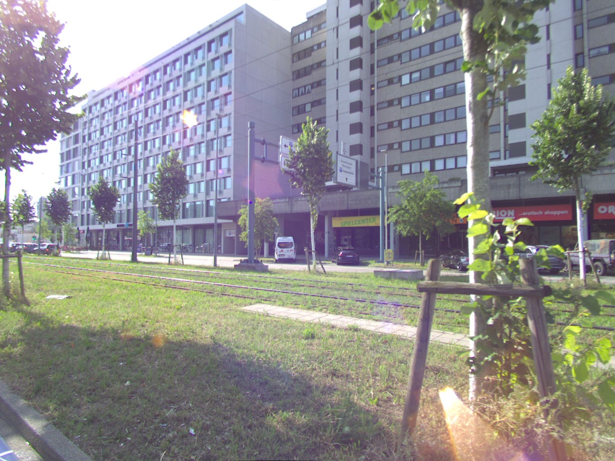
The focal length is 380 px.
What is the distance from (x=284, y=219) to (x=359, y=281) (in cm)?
3323

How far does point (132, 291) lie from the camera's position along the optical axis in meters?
10.6

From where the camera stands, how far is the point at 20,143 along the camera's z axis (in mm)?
8883

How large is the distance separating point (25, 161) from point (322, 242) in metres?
41.0

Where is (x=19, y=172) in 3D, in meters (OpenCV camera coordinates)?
(-6.89, -1.35, 8.66)

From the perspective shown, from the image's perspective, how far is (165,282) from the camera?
12.7 metres

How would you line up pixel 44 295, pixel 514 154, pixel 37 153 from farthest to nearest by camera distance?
pixel 514 154 > pixel 44 295 > pixel 37 153

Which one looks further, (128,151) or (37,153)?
(128,151)

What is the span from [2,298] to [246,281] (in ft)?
23.4

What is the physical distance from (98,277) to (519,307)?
46.9ft

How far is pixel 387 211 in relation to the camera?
3608 centimetres

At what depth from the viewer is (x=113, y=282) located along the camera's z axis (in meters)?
12.4

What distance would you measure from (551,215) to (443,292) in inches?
939

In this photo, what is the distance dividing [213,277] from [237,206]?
31292 mm

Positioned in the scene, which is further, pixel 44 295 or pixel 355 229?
pixel 355 229

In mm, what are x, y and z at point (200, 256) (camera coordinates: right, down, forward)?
(-14667, 3424, 51592)

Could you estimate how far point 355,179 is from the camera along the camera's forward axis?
88.7 feet

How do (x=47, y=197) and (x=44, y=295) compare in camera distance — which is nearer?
(x=44, y=295)

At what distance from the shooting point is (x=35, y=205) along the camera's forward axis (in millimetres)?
41840

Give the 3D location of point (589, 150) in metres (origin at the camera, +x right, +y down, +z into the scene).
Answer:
(8.14, -2.25, 11.78)

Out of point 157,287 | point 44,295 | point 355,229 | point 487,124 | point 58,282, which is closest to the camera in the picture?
point 487,124

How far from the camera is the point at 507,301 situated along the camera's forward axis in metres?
9.55

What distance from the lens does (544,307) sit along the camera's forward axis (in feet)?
28.2
